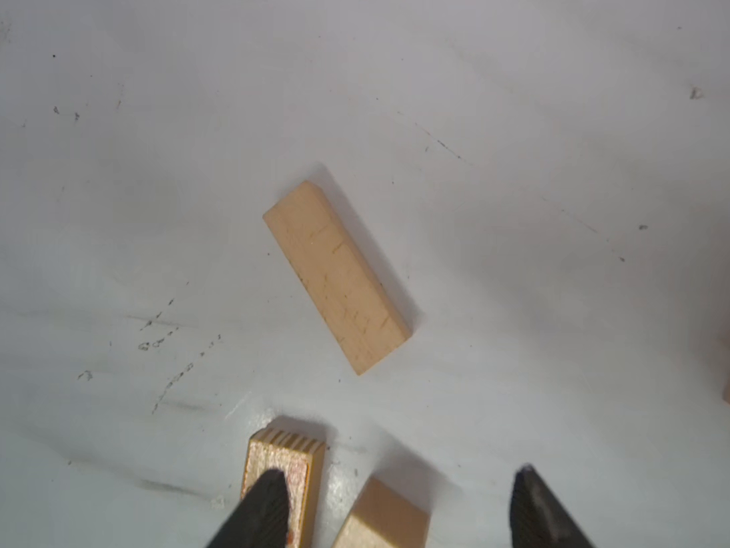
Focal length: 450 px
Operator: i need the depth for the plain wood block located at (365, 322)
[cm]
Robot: 17.8
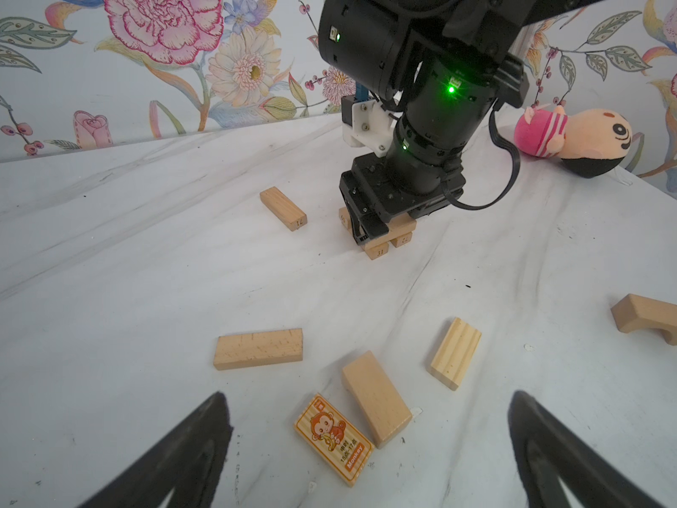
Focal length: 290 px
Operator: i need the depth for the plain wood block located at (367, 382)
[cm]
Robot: 23.1
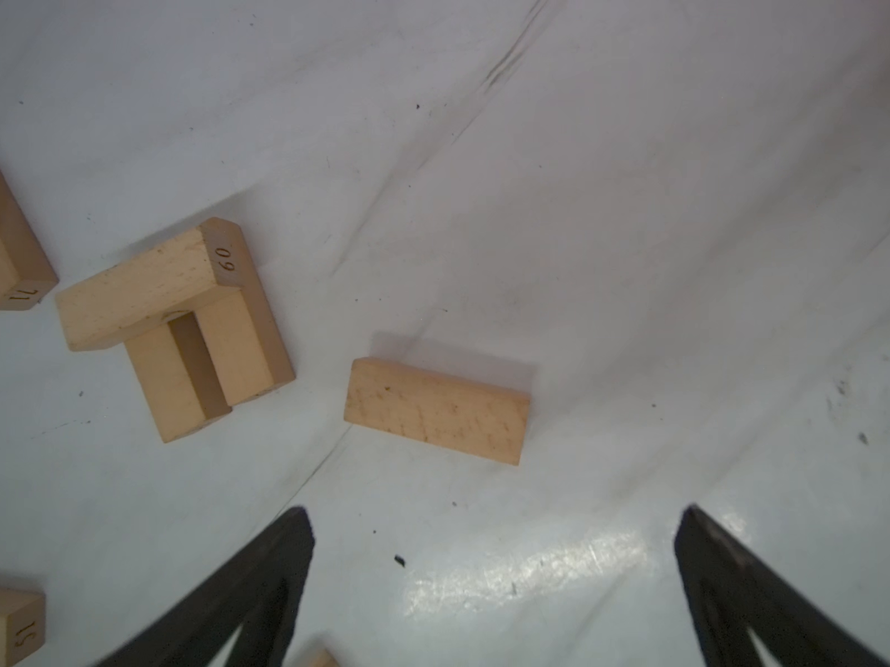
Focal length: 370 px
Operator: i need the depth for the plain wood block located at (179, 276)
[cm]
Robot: 14.9
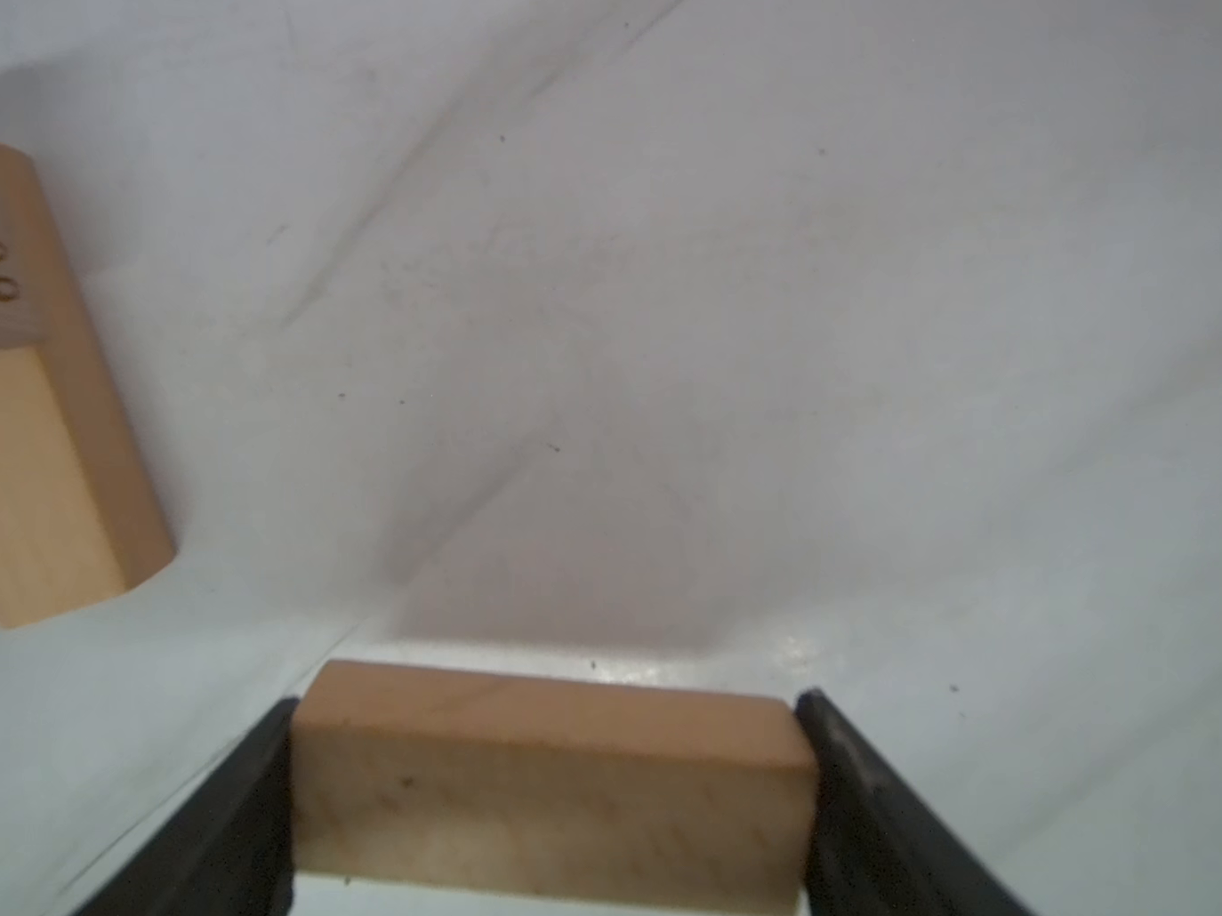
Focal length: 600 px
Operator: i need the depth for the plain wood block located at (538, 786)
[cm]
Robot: 8.4
